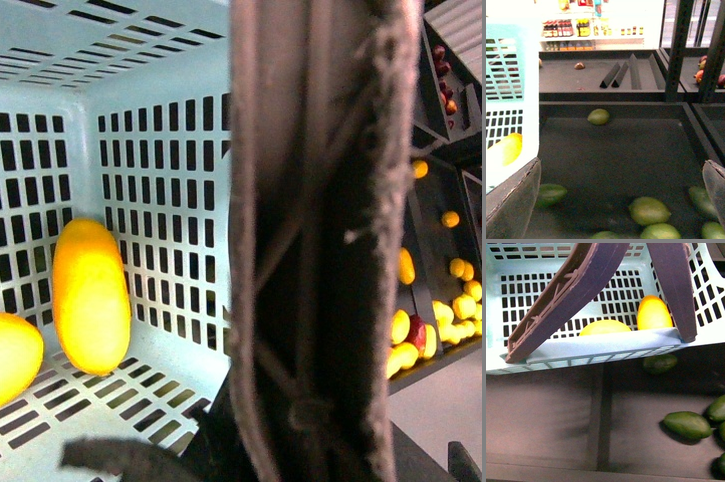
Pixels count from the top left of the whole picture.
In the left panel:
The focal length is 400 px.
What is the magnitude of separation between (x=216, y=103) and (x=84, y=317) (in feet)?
0.54

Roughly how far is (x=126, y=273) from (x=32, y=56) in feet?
0.56

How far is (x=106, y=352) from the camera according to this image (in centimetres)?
28.1

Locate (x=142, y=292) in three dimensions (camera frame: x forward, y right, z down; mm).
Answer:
(324, -80, 42)

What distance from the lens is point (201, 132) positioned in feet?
0.84

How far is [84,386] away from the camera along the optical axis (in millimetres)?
282

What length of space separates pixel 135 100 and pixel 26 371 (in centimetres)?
19.5

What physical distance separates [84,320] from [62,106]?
0.16 meters

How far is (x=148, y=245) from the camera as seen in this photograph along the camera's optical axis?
30.6 cm

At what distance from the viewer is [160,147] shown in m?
0.28

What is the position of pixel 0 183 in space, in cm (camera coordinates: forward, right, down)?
(27.8, -16.8, -4.0)

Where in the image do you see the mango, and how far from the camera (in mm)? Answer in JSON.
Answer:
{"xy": [90, 295], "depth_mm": 274}

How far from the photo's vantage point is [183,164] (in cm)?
26.9

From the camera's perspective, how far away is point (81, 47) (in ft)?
0.68

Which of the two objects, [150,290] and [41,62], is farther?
[150,290]

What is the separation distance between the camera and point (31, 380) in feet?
0.87
